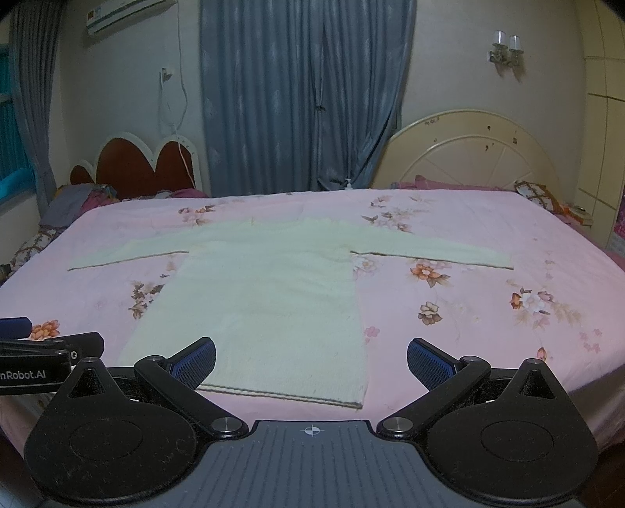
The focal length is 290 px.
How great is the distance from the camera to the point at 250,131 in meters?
1.773

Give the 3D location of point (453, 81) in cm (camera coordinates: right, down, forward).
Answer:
(99.1, -133.4, 155.0)

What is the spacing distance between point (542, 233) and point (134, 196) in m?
2.536

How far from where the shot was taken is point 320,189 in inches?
77.20

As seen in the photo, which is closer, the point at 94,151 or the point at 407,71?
the point at 407,71

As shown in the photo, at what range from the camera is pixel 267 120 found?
1745 millimetres

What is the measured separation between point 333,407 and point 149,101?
237.0 centimetres

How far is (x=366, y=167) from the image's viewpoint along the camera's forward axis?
6.101ft

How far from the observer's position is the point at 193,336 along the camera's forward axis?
0.409 meters

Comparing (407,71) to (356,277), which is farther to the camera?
(407,71)

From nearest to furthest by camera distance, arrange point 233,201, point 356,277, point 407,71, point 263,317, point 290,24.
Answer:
point 263,317
point 356,277
point 233,201
point 290,24
point 407,71

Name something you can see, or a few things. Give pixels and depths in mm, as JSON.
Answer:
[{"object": "sweater", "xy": [265, 305], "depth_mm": 471}, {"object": "bedsheet", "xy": [488, 312], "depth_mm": 420}]

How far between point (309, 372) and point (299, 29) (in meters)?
1.973

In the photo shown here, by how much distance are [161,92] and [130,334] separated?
2084mm

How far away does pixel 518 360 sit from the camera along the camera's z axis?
1.071ft

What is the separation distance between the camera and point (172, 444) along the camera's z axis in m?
0.046

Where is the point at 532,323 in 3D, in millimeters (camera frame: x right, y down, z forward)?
(368, 88, 380)

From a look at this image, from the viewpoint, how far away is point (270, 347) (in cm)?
39.1
